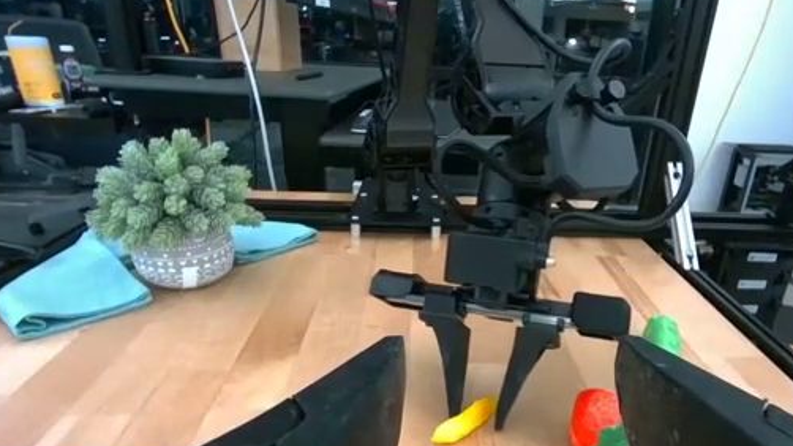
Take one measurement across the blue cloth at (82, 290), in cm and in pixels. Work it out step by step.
Real size ~ 11.5 cm
Edges: (15, 333), (122, 266)
Size in pixels = sqrt((122 - 15)**2 + (333 - 266)**2) = 126 px
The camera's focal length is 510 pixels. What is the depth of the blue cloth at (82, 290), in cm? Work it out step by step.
Depth = focal length * real size / size in pixels = 510 * 11.5 / 126 = 46.5 cm
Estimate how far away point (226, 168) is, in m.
0.515
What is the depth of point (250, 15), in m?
1.025
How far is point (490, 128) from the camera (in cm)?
36.6
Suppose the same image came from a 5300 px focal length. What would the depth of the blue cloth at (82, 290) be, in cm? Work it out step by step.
Depth = focal length * real size / size in pixels = 5300 * 11.5 / 126 = 483.7 cm
